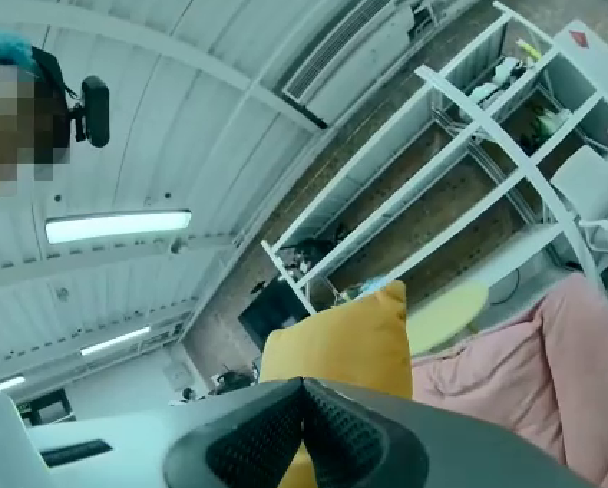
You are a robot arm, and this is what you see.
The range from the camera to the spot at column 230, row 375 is 2.36 m.
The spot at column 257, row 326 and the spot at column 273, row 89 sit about 2.76 m from each other.
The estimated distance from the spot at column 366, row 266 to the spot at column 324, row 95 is 1.79 m.
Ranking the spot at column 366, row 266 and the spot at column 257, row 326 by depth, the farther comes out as the spot at column 257, row 326.
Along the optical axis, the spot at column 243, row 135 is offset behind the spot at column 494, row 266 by 0.79 m.
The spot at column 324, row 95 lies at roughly 1.91 m from the camera.
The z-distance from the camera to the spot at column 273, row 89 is 1.91 m.
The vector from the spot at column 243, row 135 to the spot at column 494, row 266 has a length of 2.58 m.
